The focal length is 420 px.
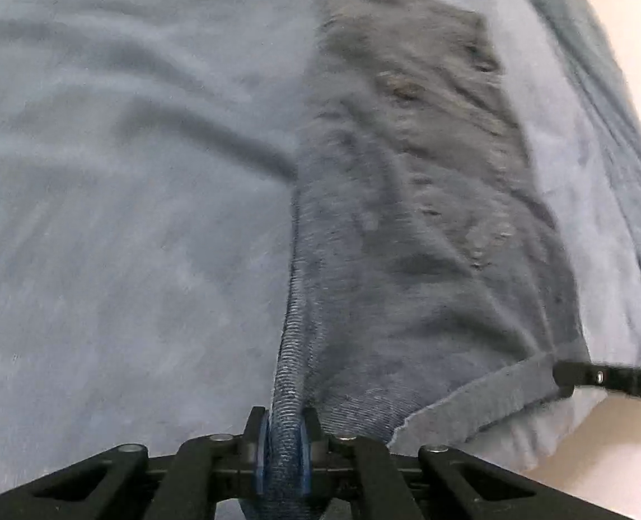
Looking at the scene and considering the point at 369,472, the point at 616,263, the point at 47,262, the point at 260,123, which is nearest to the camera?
the point at 369,472

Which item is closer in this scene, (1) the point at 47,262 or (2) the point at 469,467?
(2) the point at 469,467

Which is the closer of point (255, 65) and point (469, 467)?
point (469, 467)

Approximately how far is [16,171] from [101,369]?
0.102m

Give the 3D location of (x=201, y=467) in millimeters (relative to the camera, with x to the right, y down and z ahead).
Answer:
(-25, 44, 79)

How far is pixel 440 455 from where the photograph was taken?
0.087 meters

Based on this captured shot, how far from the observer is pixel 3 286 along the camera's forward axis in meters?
0.140

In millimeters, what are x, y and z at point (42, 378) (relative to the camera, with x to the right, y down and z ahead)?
(-113, 46, 139)

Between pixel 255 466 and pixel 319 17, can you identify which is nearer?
pixel 255 466

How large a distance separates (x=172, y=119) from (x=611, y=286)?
498 millimetres

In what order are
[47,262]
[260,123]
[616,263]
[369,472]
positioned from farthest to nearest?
[616,263], [260,123], [47,262], [369,472]

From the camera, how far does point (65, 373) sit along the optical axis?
5.70 inches

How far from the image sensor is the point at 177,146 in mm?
194

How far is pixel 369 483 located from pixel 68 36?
24.0cm

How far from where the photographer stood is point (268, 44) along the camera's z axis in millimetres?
230

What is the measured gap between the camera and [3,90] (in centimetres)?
15.5

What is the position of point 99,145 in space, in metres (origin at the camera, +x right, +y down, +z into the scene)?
(-0.103, -0.057, 0.175)

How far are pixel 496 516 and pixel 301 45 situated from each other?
0.259 metres

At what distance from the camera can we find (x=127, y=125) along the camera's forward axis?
0.599 ft

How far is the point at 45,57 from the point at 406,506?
0.241m

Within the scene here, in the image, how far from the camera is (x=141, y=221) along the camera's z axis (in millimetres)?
180

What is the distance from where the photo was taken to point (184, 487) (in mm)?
70

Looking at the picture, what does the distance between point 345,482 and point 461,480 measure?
0.028 meters
